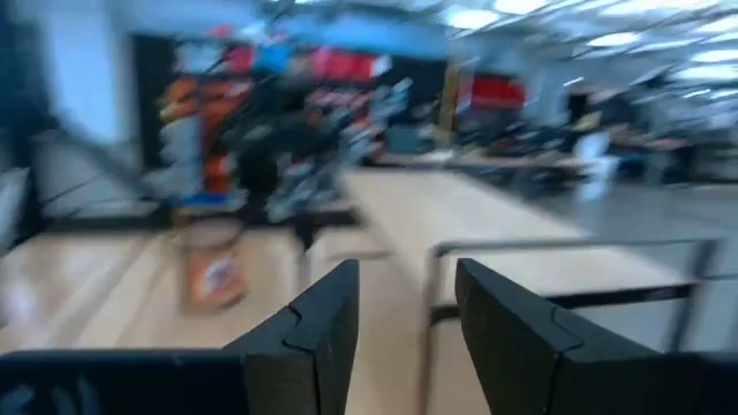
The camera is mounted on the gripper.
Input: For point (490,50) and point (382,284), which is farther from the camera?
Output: point (490,50)
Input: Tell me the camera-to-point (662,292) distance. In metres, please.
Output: 0.26
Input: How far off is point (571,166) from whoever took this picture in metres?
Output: 2.79
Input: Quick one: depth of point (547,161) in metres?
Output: 2.66
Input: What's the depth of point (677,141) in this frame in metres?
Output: 4.86
